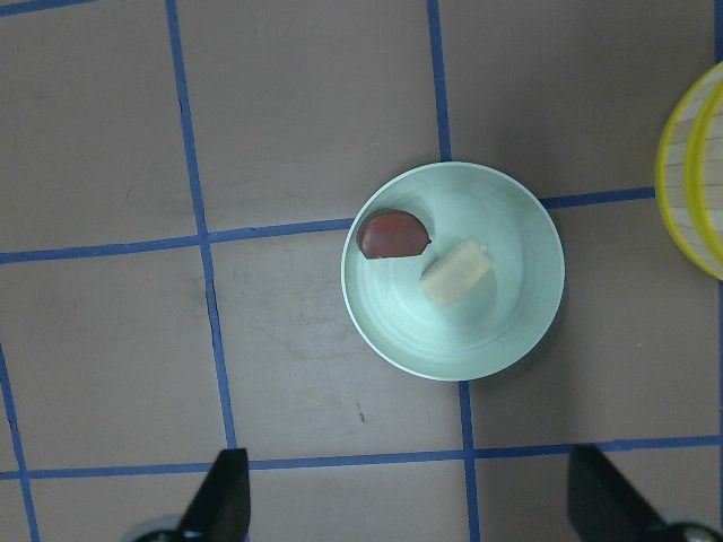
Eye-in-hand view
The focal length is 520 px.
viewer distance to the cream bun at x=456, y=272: 47.7 cm
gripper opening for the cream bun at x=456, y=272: 3.9 cm
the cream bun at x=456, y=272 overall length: 6.8 cm
